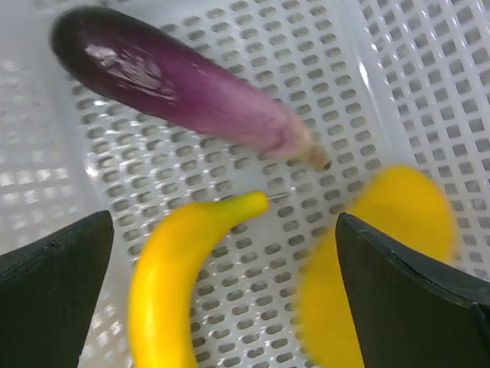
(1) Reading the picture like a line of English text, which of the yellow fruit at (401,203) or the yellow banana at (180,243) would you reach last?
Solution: The yellow fruit.
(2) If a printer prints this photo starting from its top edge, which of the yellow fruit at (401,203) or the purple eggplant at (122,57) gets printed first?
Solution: The purple eggplant.
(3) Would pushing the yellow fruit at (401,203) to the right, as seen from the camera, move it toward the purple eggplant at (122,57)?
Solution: No.
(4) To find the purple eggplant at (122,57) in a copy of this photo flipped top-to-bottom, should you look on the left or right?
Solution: Left.
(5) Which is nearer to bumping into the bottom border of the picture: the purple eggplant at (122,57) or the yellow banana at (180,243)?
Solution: The yellow banana.
